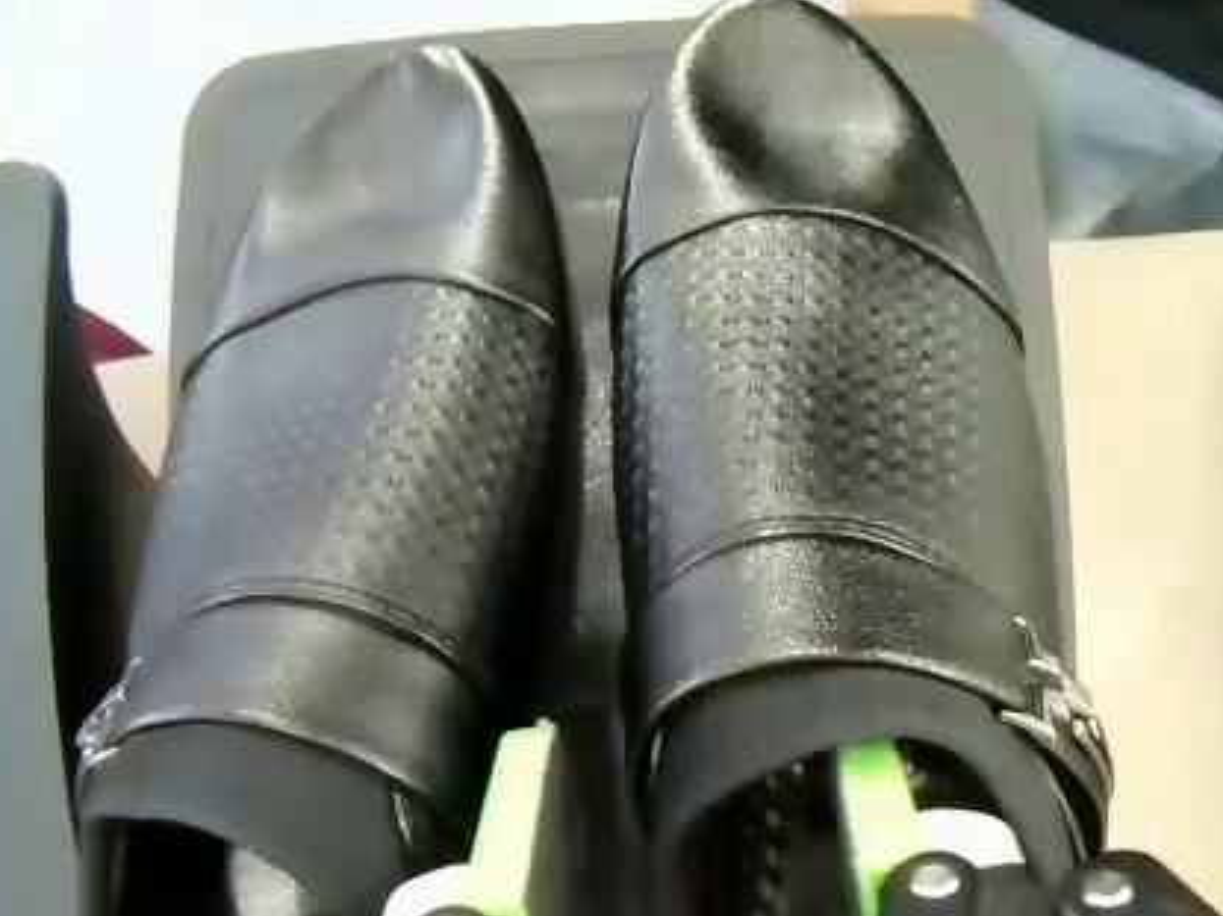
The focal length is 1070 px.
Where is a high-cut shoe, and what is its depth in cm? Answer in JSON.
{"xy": [838, 555], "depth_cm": 13.4}
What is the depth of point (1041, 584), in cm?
15.6
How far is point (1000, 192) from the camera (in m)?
0.236
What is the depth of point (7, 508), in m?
0.226
